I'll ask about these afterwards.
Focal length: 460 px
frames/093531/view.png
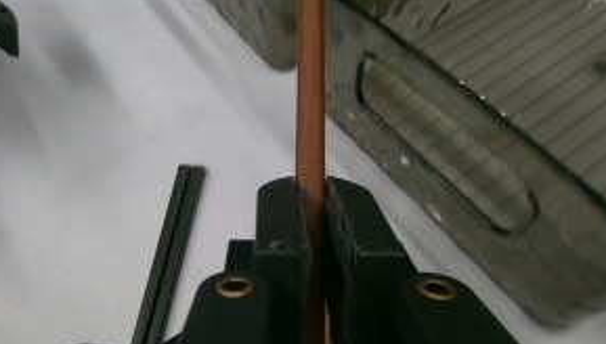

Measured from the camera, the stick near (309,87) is 0.10 meters away.
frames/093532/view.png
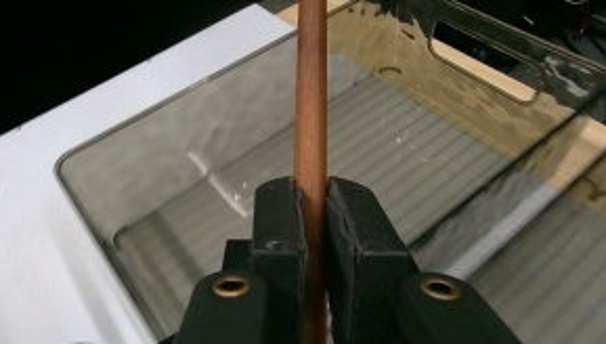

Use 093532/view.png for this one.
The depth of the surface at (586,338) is 0.24 meters.
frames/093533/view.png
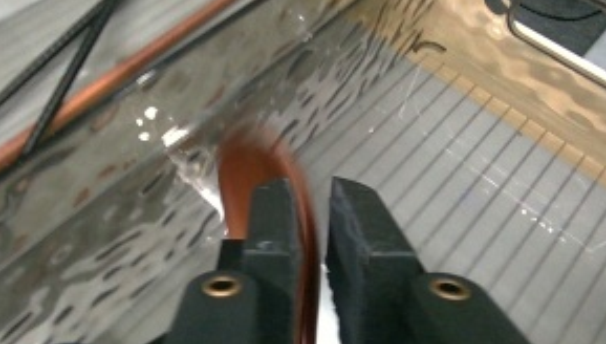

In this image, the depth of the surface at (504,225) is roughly 0.21 meters.
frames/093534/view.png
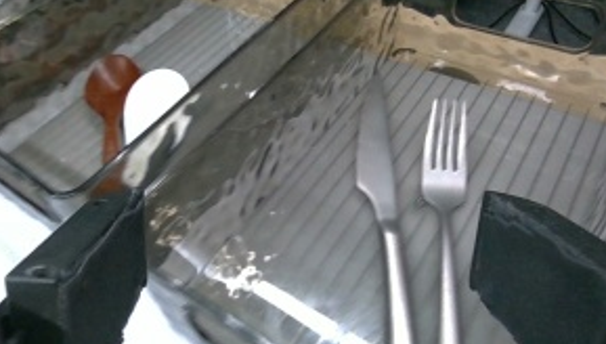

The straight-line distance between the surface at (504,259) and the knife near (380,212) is 0.16 meters.
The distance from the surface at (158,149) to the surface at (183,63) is 0.17 meters.
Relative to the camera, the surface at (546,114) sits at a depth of 0.30 meters.
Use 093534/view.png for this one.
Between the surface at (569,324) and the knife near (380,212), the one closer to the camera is the surface at (569,324).
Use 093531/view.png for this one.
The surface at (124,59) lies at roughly 0.27 meters from the camera.
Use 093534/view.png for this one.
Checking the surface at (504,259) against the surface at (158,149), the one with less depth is the surface at (504,259).
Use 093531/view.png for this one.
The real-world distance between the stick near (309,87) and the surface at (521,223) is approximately 0.09 meters.
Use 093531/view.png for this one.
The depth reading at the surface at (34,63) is 0.27 meters.
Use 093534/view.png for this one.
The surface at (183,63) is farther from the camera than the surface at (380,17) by 0.06 meters.
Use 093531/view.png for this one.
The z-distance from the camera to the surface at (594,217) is 0.13 meters.
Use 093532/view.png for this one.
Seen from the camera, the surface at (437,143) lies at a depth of 0.32 meters.
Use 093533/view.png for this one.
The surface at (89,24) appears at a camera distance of 0.24 meters.
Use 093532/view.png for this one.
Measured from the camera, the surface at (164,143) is 0.27 meters away.
